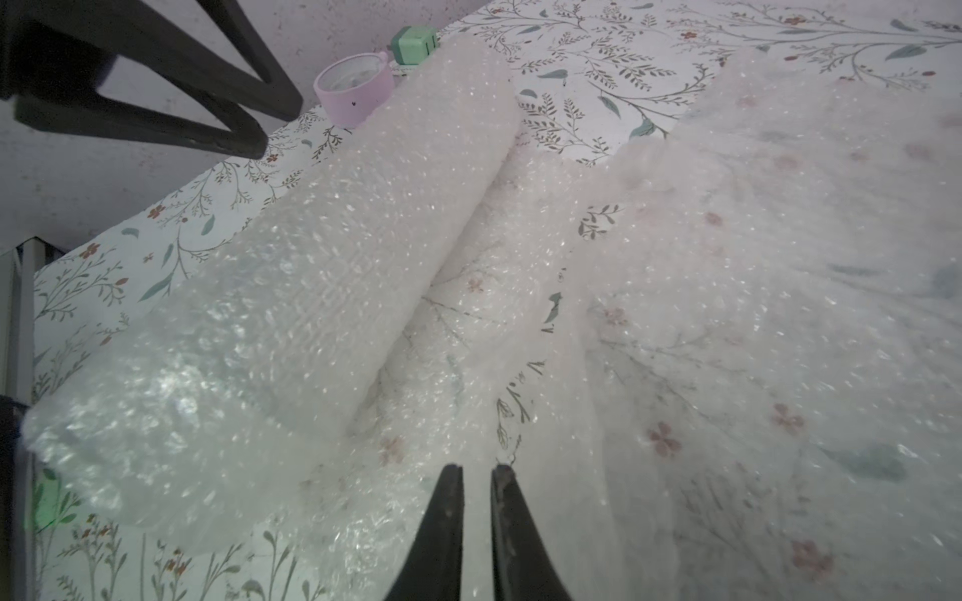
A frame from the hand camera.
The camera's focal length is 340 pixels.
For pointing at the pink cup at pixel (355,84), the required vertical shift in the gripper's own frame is up.
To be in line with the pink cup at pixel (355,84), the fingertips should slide 0.136 m to the left.
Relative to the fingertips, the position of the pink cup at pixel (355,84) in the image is higher.
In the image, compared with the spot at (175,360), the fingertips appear lower.
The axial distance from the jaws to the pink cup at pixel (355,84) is 0.361 m.
